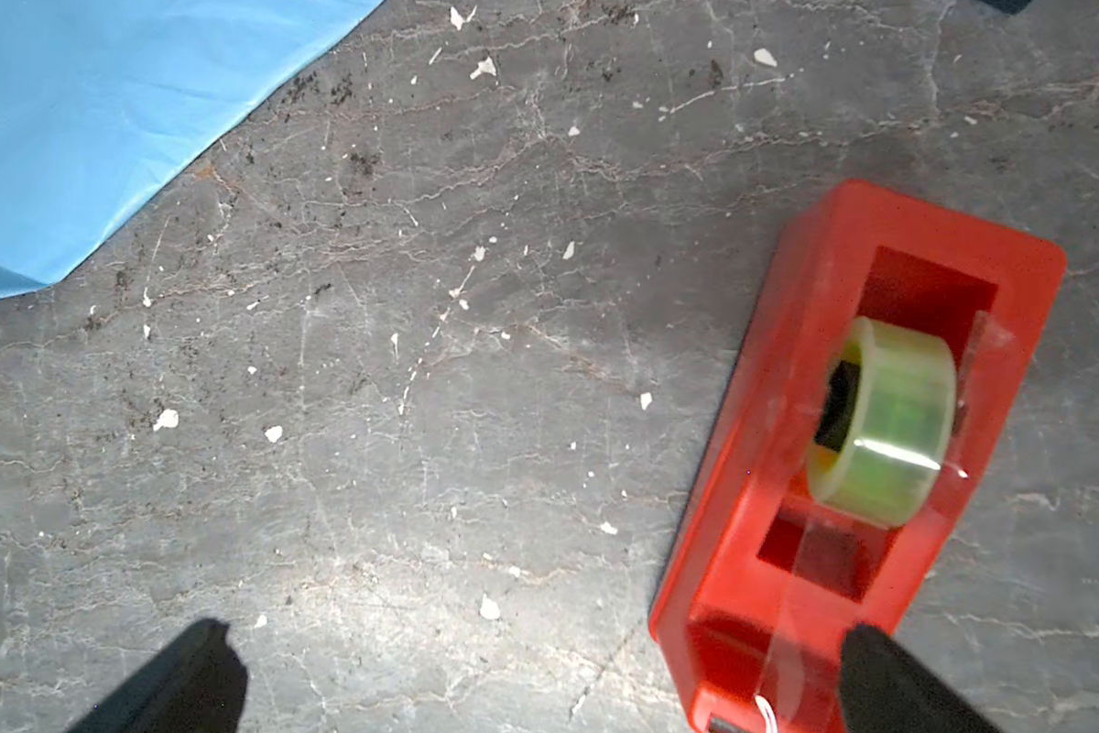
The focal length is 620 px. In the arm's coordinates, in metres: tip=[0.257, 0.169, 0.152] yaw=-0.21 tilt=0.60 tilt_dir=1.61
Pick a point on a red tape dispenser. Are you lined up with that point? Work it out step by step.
Red tape dispenser: pixel (857, 492)
Going straight down, the gripper lands at: (614, 486)
Gap right in the picture ≈ 0.066 m
Gap up in the picture ≈ 0.012 m
Picture right, in the arm's axes = (cos(yaw), sin(yaw)) = (cos(-0.21), sin(-0.21)) = (0.978, -0.208)
Picture up, in the arm's axes = (-sin(yaw), cos(yaw)) = (0.208, 0.978)
Move = gap right * picture right + gap up * picture up = 0.066 * (0.978, -0.208) + 0.012 * (0.208, 0.978) = (0.067, -0.002) m
New position = tip + move = (0.257, 0.169) + (0.067, -0.002) = (0.324, 0.167) m
Length of the move = sqrt(0.067^2 + (-0.002)^2) = 0.067 m
Lined up (within 0.02 m)? 0.067 >= 0.02, so no
